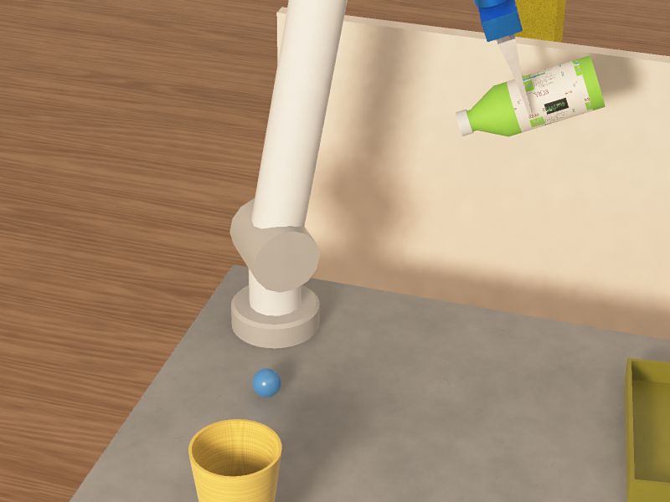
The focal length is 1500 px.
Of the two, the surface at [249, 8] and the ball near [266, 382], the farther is the surface at [249, 8].
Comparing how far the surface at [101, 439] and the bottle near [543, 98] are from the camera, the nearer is the bottle near [543, 98].
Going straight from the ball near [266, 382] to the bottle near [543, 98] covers 46 cm.
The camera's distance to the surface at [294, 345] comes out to 176 cm.
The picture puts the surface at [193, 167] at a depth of 361 cm.
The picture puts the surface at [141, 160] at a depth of 364 cm.
